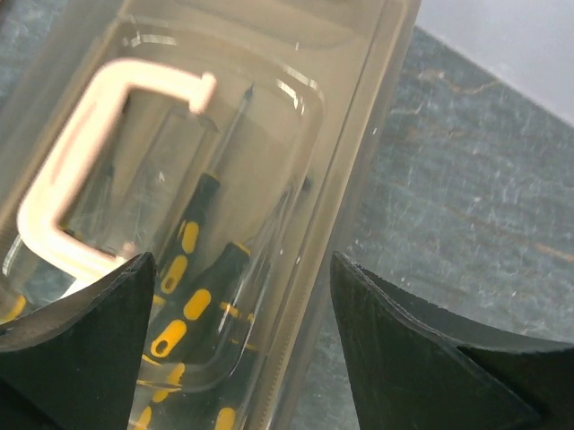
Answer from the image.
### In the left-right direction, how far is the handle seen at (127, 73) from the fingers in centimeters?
6 centimetres to the left

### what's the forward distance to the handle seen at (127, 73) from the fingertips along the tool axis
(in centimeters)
10 centimetres

